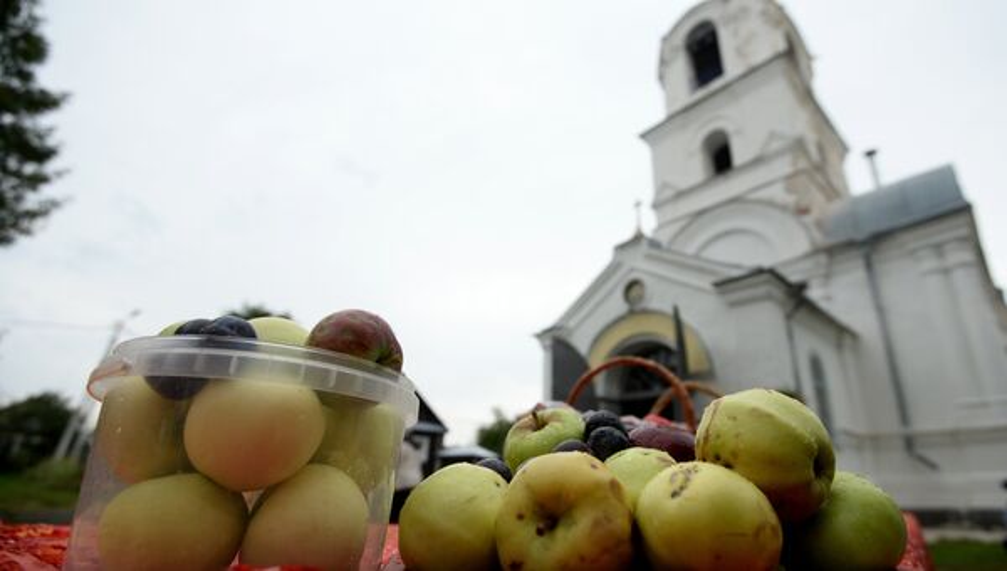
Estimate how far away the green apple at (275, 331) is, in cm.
28.9
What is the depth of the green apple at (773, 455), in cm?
25.0
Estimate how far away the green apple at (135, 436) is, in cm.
22.1
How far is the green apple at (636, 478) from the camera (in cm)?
26.9
